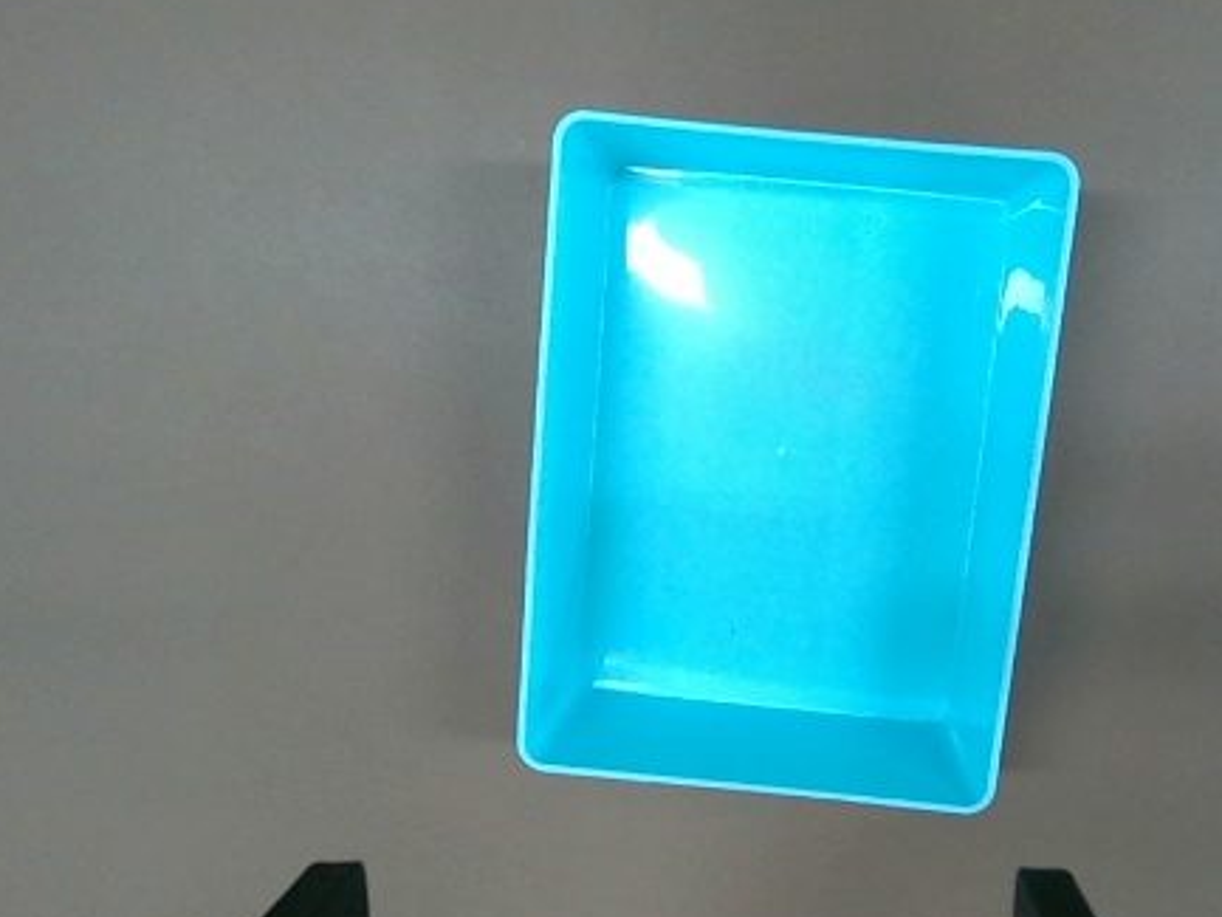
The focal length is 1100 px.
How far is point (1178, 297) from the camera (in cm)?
60.2
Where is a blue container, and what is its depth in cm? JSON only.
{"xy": [797, 351], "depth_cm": 61.2}
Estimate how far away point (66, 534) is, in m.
0.642
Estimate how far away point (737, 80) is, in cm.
58.8
